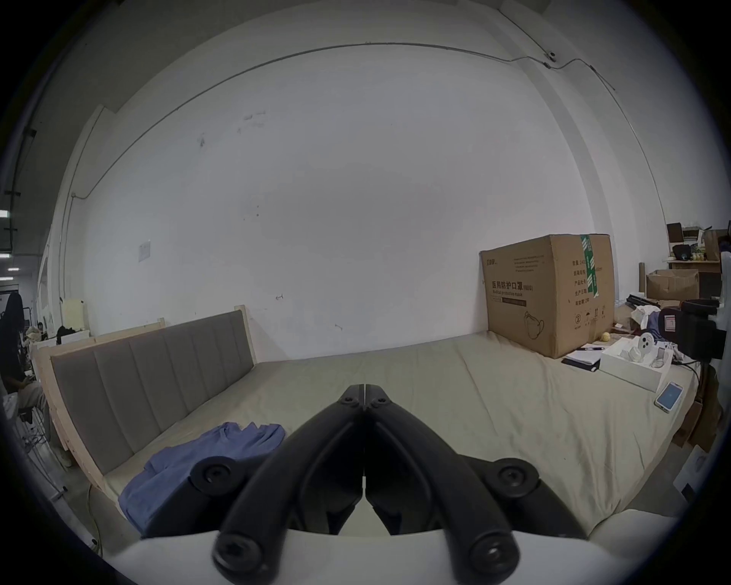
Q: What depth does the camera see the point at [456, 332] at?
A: 1.24 m
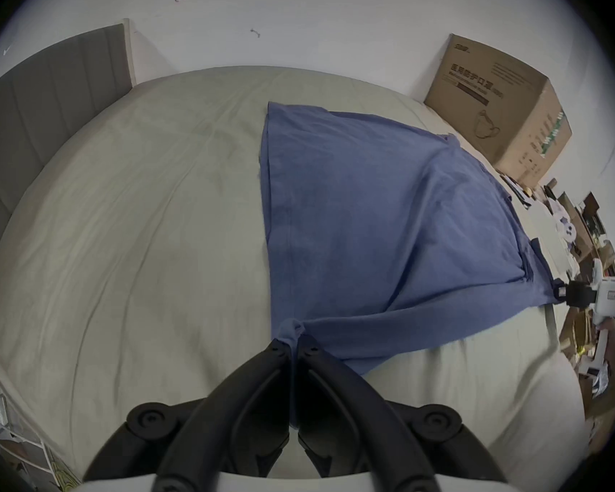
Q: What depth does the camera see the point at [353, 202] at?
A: 0.21 m
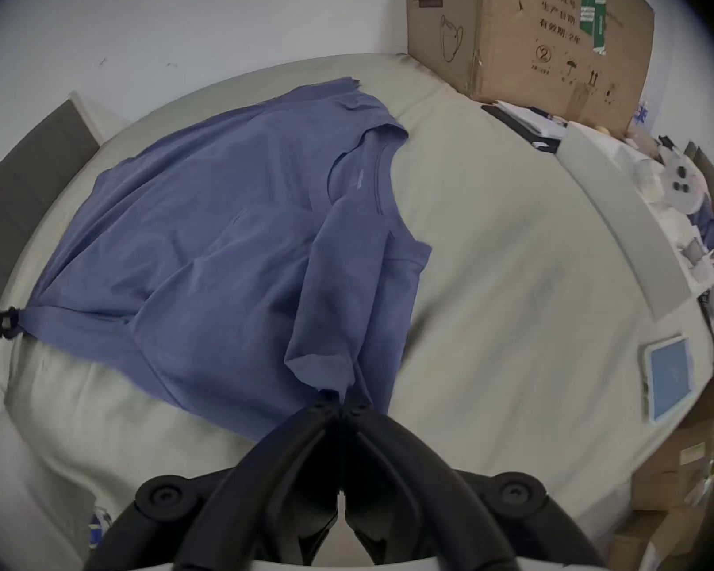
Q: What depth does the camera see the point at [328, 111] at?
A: 0.31 m
